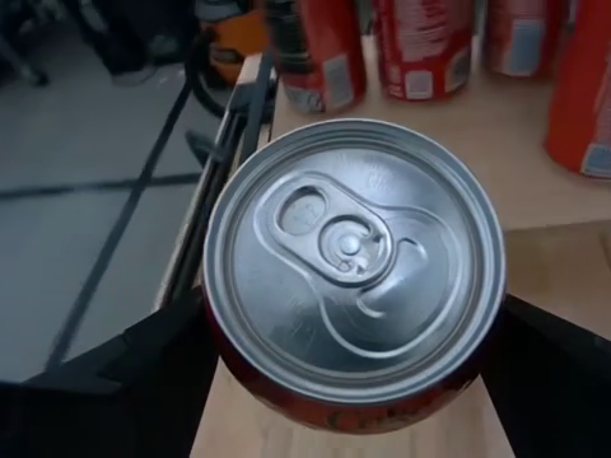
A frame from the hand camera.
Operator: If someone looks at this photo as it is, which side, left or right, should they search for the orange can at (525, 20)?
Robot: right
Operator: If the orange can at (525, 20) is towed to the left on screen, is it being pulled toward the red can at (312, 26)?
Robot: yes
